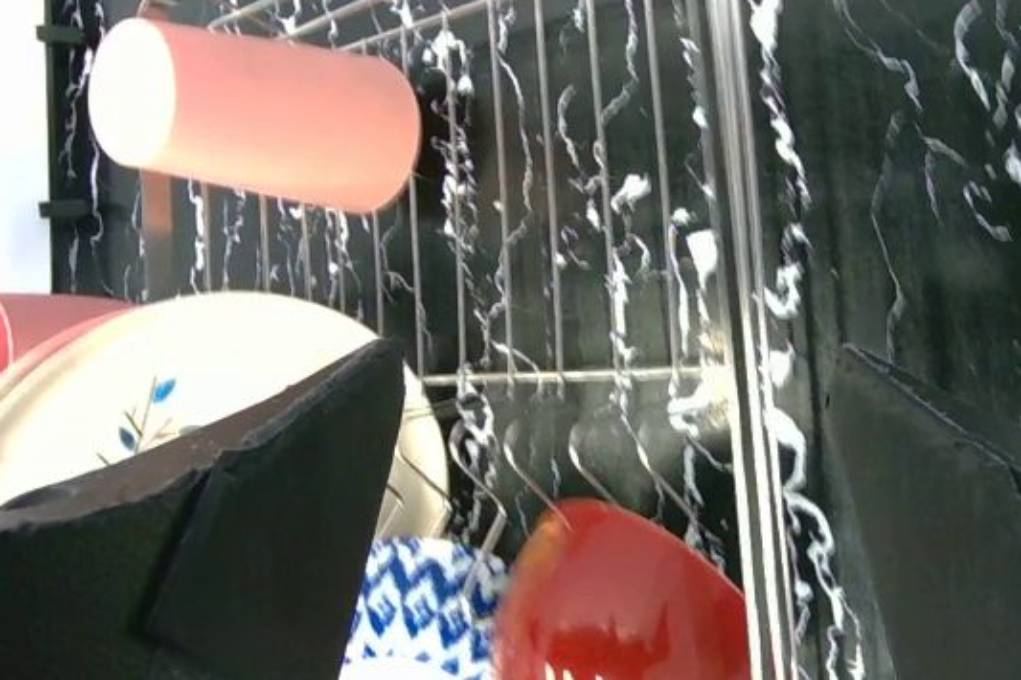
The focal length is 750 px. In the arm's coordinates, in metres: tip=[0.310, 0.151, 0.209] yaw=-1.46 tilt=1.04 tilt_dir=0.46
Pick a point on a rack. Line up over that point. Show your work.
Rack: pixel (765, 567)
Going straight down, the gripper lands at: (846, 338)
Error right in the picture ≈ -0.004 m
Error up in the picture ≈ -0.068 m
Picture right, in the arm's axes = (cos(yaw), sin(yaw)) = (cos(-1.46), sin(-1.46)) = (0.111, -0.994)
Picture up, in the arm's axes = (-sin(yaw), cos(yaw)) = (0.994, 0.111)
Move = error right × picture right + error up × picture up = -0.004 × (0.111, -0.994) + (-0.068) × (0.994, 0.111) = (-0.068, -0.004) m
Goal = tip + move = (0.310, 0.151) + (-0.068, -0.004) = (0.242, 0.147) m
Distance to move = √((-0.068)² + (-0.004)²) = 0.068 m
Lined up before moving (within 0.02 m)? 0.068 ≥ 0.02, so no
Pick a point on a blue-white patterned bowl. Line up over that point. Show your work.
Blue-white patterned bowl: pixel (414, 612)
Going straight down, the gripper lands at: (846, 338)
Error right in the picture ≈ -0.148 m
Error up in the picture ≈ -0.107 m
Picture right, in the arm's axes = (cos(yaw), sin(yaw)) = (cos(-1.46), sin(-1.46)) = (0.111, -0.994)
Picture up, in the arm's axes = (-sin(yaw), cos(yaw)) = (0.994, 0.111)
Move = error right × picture right + error up × picture up = -0.148 × (0.111, -0.994) + (-0.107) × (0.994, 0.111) = (-0.123, 0.135) m
Goal = tip + move = (0.310, 0.151) + (-0.123, 0.135) = (0.187, 0.286) m
Distance to move = √((-0.123)² + 0.135²) = 0.183 m
Lined up before moving (within 0.02 m)? 0.183 ≥ 0.02, so no
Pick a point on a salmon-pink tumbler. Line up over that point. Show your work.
Salmon-pink tumbler: pixel (292, 121)
Going straight down, the gripper lands at: (846, 338)
Error right in the picture ≈ -0.217 m
Error up in the picture ≈ 0.100 m
Picture right, in the arm's axes = (cos(yaw), sin(yaw)) = (cos(-1.46), sin(-1.46)) = (0.111, -0.994)
Picture up, in the arm's axes = (-sin(yaw), cos(yaw)) = (0.994, 0.111)
Move = error right × picture right + error up × picture up = -0.217 × (0.111, -0.994) + 0.100 × (0.994, 0.111) = (0.075, 0.227) m
Goal = tip + move = (0.310, 0.151) + (0.075, 0.227) = (0.385, 0.378) m
Distance to move = √(0.075² + 0.227²) = 0.239 m
Lined up before moving (within 0.02 m)? 0.239 ≥ 0.02, so no
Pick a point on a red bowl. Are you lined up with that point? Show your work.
Red bowl: pixel (619, 619)
Going straight down, the gripper lands at: (846, 338)
Error right in the picture ≈ -0.053 m
Error up in the picture ≈ -0.092 m
Picture right, in the arm's axes = (cos(yaw), sin(yaw)) = (cos(-1.46), sin(-1.46)) = (0.111, -0.994)
Picture up, in the arm's axes = (-sin(yaw), cos(yaw)) = (0.994, 0.111)
Move = error right × picture right + error up × picture up = -0.053 × (0.111, -0.994) + (-0.092) × (0.994, 0.111) = (-0.097, 0.042) m
Goal = tip + move = (0.310, 0.151) + (-0.097, 0.042) = (0.213, 0.193) m
Distance to move = √((-0.097)² + 0.042²) = 0.106 m
Lined up (within 0.02 m)? 0.106 ≥ 0.02, so no
